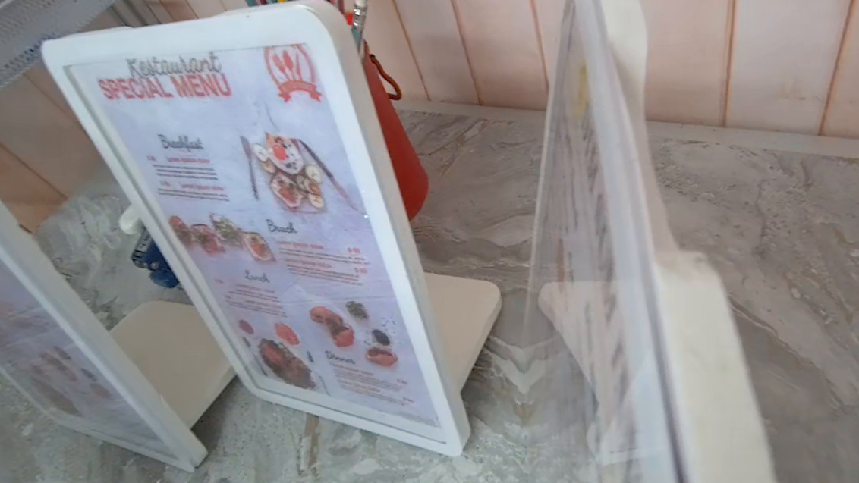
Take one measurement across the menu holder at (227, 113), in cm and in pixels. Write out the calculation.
Real size ≈ 22.4 cm
Edge pixels: (183, 22), (442, 452)
Apparent size = √((442 − 183)² + (452 − 22)²) = 502 px
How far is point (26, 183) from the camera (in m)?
0.61
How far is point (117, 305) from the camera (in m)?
0.47
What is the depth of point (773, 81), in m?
0.35
